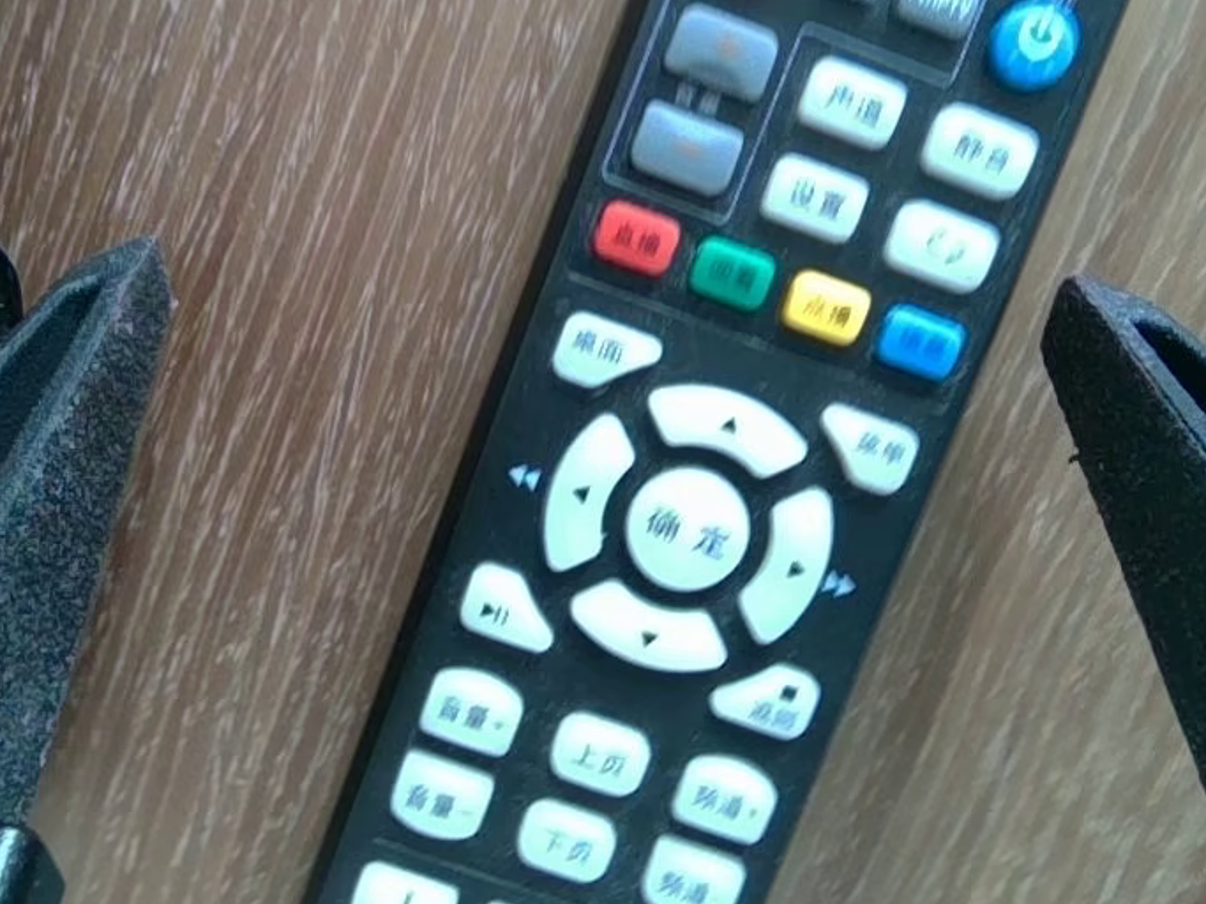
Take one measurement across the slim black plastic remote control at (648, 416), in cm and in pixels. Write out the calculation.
Actual size ~ 5.3 cm
Opposite edges: (498, 359), (920, 520)
Apparent size = sqrt((920 - 498)**2 + (520 - 359)**2) = 452 px
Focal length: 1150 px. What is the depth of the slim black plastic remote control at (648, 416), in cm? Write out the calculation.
Depth = focal length * actual size / apparent size = 1150 * 5.3 / 452 = 13.5 cm
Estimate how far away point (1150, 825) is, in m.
0.15
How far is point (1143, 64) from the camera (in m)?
0.14
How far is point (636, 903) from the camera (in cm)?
13.9
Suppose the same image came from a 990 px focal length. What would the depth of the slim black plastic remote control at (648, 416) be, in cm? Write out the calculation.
Depth = focal length * actual size / apparent size = 990 * 5.3 / 452 = 11.6 cm
